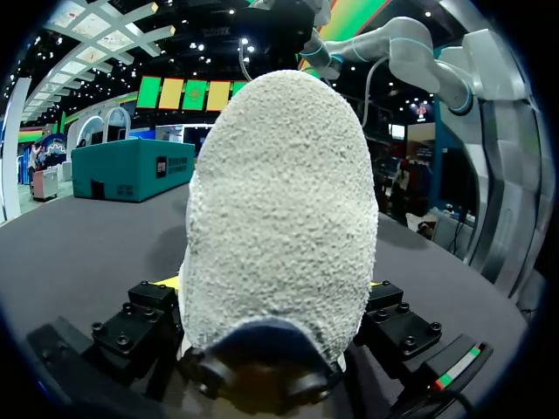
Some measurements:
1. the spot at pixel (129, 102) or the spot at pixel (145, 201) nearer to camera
The spot at pixel (145, 201).
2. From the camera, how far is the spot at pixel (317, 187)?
~51 millimetres.
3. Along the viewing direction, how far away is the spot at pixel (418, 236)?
~298 millimetres.
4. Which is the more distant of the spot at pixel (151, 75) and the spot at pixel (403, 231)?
The spot at pixel (151, 75).
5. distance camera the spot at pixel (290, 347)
~44 millimetres.
